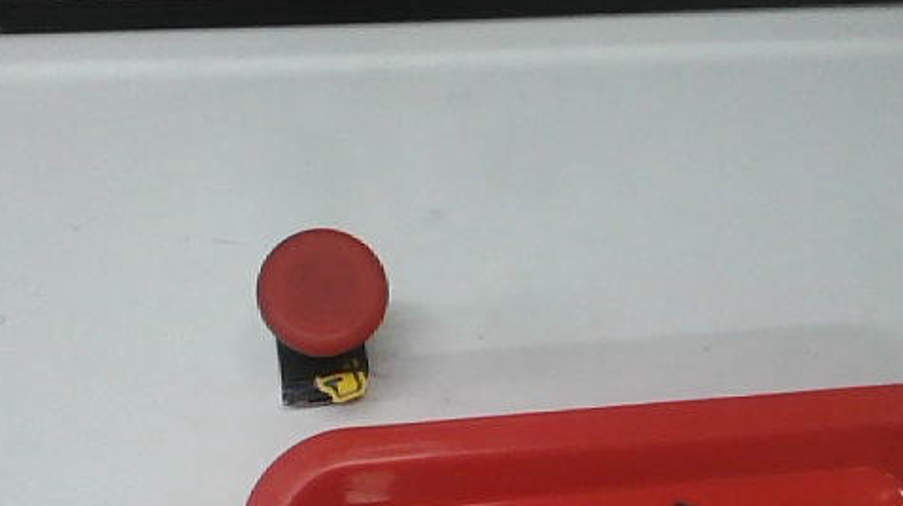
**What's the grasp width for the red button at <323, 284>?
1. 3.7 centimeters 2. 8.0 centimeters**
1

